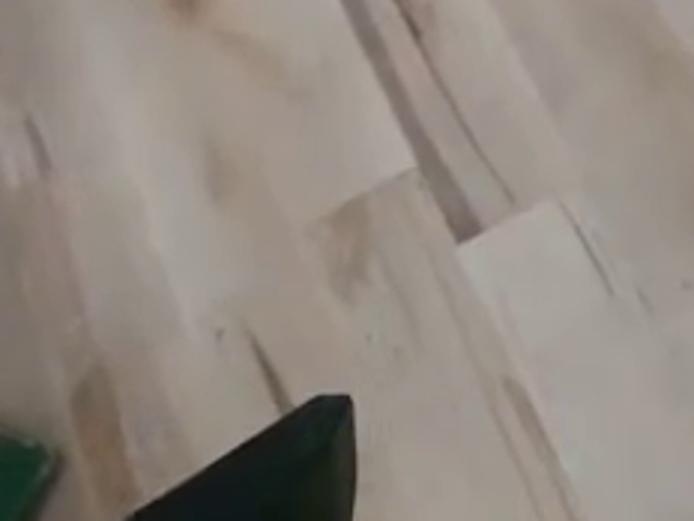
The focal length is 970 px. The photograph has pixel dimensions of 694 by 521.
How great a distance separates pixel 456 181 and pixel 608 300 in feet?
0.200

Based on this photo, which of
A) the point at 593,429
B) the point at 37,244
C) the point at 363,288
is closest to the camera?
the point at 593,429

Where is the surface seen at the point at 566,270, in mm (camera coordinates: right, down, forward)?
(64, 3, 275)

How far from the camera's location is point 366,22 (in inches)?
12.81

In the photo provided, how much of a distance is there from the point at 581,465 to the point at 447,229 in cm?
8.2

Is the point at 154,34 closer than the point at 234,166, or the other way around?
the point at 234,166

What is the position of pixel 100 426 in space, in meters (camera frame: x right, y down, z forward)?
(-0.075, 0.052, 0.317)

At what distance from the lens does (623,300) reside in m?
0.266

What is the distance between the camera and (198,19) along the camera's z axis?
351mm

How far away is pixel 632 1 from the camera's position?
292mm

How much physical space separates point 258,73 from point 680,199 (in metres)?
0.148

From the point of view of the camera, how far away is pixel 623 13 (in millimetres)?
292

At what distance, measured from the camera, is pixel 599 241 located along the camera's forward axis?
274mm

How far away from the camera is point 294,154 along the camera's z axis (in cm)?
32.0

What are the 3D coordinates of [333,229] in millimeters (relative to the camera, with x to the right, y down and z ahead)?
(-3, -10, 307)

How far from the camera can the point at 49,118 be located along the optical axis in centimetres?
36.2

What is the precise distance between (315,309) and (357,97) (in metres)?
0.071

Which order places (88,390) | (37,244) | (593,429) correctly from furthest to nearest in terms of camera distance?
(37,244)
(88,390)
(593,429)

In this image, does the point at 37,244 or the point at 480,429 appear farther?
the point at 37,244

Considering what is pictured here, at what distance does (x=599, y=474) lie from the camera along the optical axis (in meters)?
0.255

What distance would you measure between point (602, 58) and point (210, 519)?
0.806ft

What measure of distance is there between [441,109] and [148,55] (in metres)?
0.112

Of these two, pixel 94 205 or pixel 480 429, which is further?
pixel 94 205
